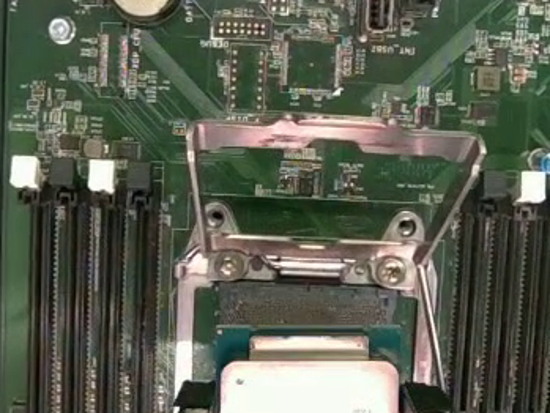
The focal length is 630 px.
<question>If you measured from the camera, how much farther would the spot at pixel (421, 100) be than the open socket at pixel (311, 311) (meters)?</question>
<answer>0.027</answer>
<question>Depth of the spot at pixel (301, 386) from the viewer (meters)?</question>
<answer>0.145</answer>
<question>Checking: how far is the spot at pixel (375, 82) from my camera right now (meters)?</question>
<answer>0.181</answer>
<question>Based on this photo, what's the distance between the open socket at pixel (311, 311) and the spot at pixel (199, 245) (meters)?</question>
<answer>0.040</answer>
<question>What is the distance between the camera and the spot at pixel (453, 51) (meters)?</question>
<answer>0.180</answer>
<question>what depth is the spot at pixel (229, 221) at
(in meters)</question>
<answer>0.184</answer>
